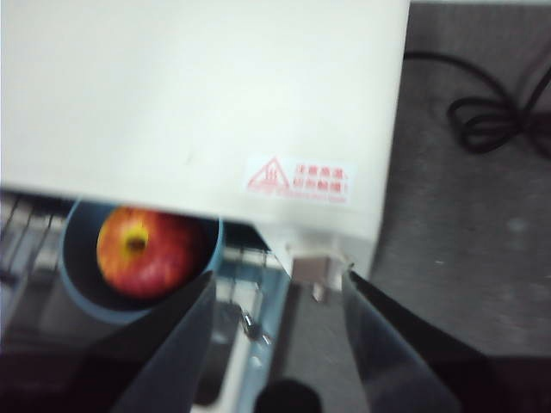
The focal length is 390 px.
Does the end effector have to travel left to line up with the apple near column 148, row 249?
Yep.
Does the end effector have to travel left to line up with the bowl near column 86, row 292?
Yep.
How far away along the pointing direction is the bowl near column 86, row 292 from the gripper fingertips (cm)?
10.6 cm.
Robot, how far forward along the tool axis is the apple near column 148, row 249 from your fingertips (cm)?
11.4 cm.
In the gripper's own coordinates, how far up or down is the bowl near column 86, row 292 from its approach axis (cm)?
Down by 7.6 cm.
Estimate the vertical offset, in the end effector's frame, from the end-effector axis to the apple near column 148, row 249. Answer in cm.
Down by 4.8 cm.
